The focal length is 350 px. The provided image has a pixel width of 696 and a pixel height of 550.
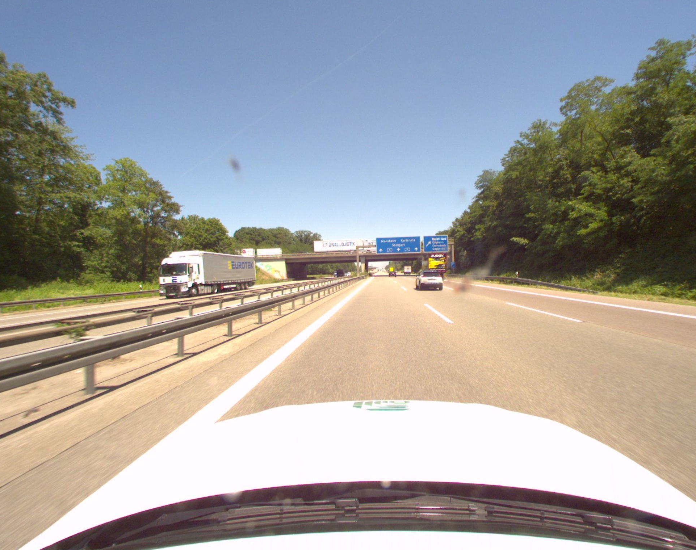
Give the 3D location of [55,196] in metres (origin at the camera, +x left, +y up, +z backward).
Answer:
(34.14, 9.21, -44.31)

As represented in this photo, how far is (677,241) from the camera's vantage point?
20.5 metres

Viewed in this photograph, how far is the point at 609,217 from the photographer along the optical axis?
2500 centimetres

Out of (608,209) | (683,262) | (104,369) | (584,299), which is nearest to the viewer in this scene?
(104,369)

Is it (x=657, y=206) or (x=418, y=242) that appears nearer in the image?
(x=657, y=206)

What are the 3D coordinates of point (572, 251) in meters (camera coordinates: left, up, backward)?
(-21.36, 2.23, -31.50)

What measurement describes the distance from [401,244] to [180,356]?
226 ft

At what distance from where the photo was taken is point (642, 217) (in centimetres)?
2484

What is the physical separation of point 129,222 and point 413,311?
5736cm

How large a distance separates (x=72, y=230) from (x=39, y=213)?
9728 millimetres

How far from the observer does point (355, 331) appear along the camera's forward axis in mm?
8927

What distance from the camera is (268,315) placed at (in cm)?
1294

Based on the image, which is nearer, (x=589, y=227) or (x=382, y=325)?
(x=382, y=325)

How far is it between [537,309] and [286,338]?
9.49 meters

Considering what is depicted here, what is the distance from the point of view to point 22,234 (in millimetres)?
43560

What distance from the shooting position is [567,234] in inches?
1170

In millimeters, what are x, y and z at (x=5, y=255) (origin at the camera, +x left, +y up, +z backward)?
(35326, 2020, -39655)

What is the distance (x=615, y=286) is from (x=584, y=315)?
1394 cm

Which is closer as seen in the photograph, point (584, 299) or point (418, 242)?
point (584, 299)

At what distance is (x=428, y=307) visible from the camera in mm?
14002

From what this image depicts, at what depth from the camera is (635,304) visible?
13.6m

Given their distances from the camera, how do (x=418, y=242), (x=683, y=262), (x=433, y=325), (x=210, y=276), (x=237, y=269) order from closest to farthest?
(x=433, y=325) < (x=683, y=262) < (x=210, y=276) < (x=237, y=269) < (x=418, y=242)

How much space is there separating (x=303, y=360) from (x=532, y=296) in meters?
16.8
